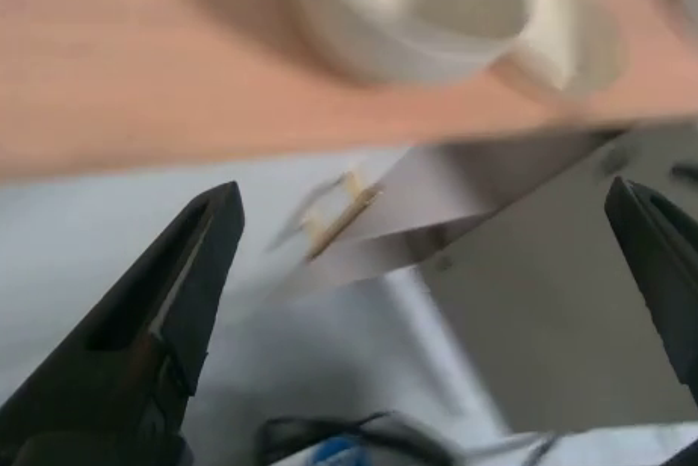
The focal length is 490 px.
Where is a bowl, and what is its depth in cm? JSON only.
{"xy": [414, 8], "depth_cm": 31.4}
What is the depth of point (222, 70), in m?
0.22
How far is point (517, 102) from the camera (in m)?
0.33
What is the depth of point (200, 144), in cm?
20.2
